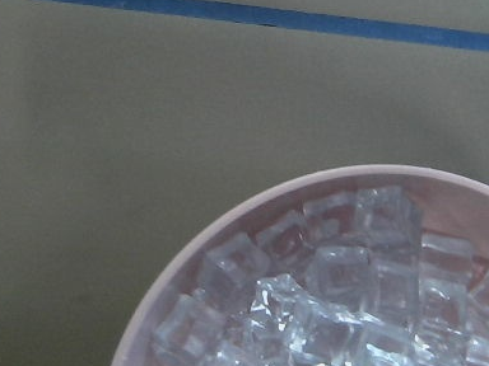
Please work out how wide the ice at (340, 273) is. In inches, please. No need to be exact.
The real-world width of the ice at (340, 273) is close to 1 inch.
